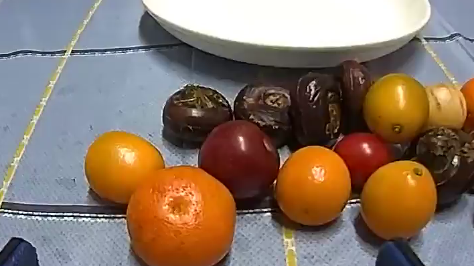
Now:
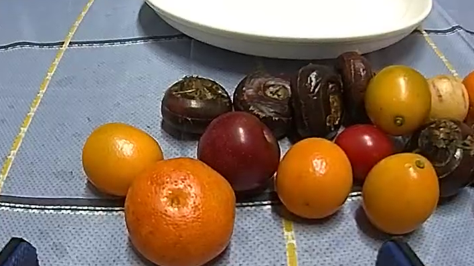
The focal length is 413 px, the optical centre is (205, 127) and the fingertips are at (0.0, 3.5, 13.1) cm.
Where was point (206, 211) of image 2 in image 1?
[207, 218]
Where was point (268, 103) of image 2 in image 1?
[268, 112]
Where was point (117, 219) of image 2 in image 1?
[119, 226]
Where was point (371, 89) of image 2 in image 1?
[370, 97]
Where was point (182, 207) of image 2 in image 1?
[183, 214]
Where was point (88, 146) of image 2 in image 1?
[90, 154]
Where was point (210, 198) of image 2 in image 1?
[211, 206]
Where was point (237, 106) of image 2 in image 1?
[237, 115]
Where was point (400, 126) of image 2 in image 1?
[398, 134]
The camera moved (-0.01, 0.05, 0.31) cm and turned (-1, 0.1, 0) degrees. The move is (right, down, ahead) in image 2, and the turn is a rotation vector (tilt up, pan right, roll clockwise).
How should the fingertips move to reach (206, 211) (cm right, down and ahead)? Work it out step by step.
Same point in image 1: (207, 218)
Lens distortion: small
Without the rotation = (207, 218) rotated by (1, -0.1, 0) degrees = (206, 210)
Parallax in y = 210 - 211 = -1 px, too small to triangulate
Estimated depth: about 15.6 cm
Right of the camera = (x - centre x) * depth / focal length = (206 - 205) * 15.6 / 413 = 0.0 cm
Down from the camera = (y - centre y) * depth / focal length = (211 - 127) * 15.6 / 413 = 3.2 cm
Offset = (right, down, depth) - fingertips = (0.0, 3.2, 15.6) - (0.0, 3.5, 13.1) = (0.0, -0.3, 2.5) cm
Would the fingertips close on that exact spot? no
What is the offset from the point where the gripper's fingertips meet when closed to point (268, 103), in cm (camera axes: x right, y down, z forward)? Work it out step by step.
Same point in image 1: (268, 112)
Lens distortion: small
Without the rotation = (268, 112) rotated by (1, -0.1, 0) degrees = (267, 105)
Parallax in y = 105 - 103 = 2 px, too small to triangulate
Estimated depth: about 22.4 cm
Right of the camera = (x - centre x) * depth / focal length = (268 - 205) * 22.4 / 413 = 3.4 cm
Down from the camera = (y - centre y) * depth / focal length = (103 - 127) * 22.4 / 413 = -1.3 cm
Offset = (right, down, depth) - fingertips = (3.4, -1.3, 22.4) - (0.0, 3.5, 13.1) = (3.4, -4.8, 9.3) cm
Would the fingertips close on that exact spot? no
